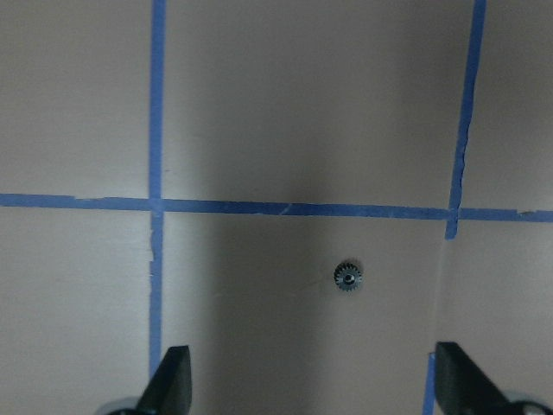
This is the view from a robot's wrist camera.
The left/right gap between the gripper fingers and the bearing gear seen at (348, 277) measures 44 millimetres right.
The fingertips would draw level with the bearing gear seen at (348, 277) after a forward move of 172 millimetres.
